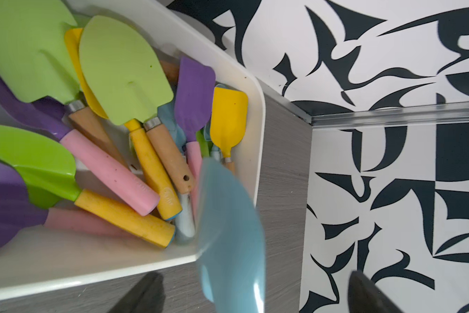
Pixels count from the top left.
Seen from the camera, the shovel near (41, 160) lies at a depth of 20.6 centimeters.
Measured along the approach axis, the fingertips are short of the pink handle near (136, 194) by 12.7 centimeters.
Horizontally, the pink handle near (136, 194) is offset from the gripper to the left.
Aligning the TCP with the shovel near (41, 160) requires a shift to the left.
